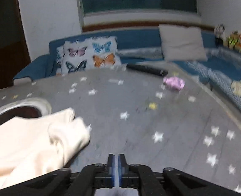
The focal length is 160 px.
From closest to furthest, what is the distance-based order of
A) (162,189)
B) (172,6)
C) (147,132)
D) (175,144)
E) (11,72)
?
(162,189) < (175,144) < (147,132) < (11,72) < (172,6)

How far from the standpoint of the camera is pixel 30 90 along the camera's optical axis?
0.57 meters

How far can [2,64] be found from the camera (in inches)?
77.03

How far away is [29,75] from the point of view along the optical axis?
1.27m

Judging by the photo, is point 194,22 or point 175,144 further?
point 194,22

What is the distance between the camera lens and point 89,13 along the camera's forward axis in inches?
88.89

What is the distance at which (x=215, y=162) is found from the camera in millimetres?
213

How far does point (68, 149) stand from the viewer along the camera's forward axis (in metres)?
0.24

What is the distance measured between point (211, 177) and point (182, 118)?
0.515ft

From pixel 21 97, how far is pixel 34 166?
0.41m

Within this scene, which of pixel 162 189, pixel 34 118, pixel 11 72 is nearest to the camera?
pixel 162 189

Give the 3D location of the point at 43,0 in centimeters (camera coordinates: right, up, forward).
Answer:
(-95.9, 130.9, 157.5)

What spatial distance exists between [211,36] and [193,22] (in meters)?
0.70

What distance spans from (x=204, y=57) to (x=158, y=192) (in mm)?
2083

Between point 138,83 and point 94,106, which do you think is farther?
point 138,83

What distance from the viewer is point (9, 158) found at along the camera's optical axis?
24.4cm

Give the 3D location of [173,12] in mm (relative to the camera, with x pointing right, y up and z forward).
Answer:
(910, 1508, 2313)

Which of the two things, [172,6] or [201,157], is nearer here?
[201,157]

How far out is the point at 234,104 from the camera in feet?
3.45

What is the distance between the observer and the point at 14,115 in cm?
41.1

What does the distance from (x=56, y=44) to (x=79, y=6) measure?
2.119ft

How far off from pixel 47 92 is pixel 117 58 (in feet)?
3.86

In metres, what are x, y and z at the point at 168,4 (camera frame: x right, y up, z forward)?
(0.853, 1.696, 2.354)
